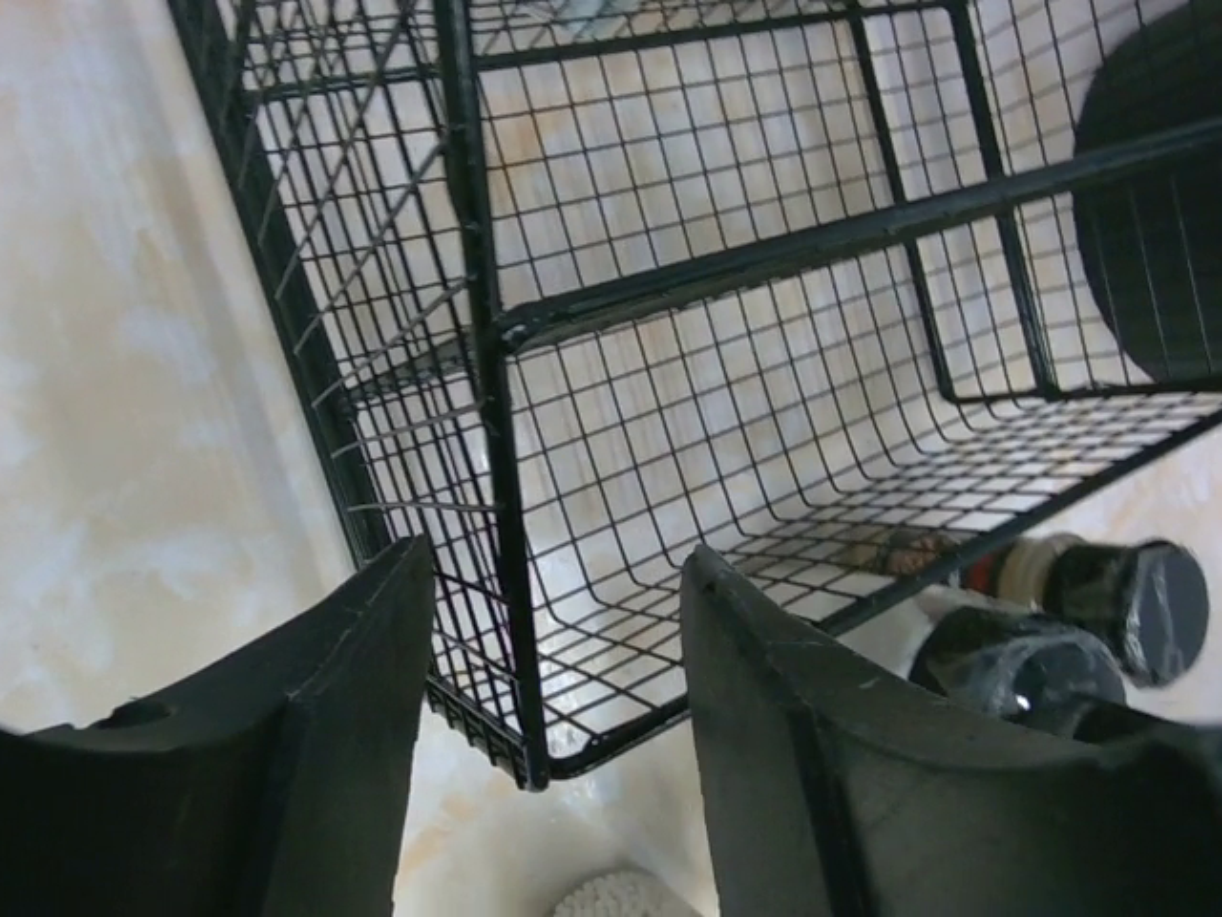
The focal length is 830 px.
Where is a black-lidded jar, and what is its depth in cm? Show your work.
Location: (1007, 660)
Endpoints: (927, 638), (1125, 697)
Size in the image = √((1125 − 927)² + (697 − 638)²) = 207 px
Physical size ≈ 5.0 cm
Depth = focal length × physical size / size in the image = 830 × 5.0 / 207 = 20.0 cm
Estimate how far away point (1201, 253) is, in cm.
33.1
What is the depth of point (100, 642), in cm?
21.3
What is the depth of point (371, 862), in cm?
10.0
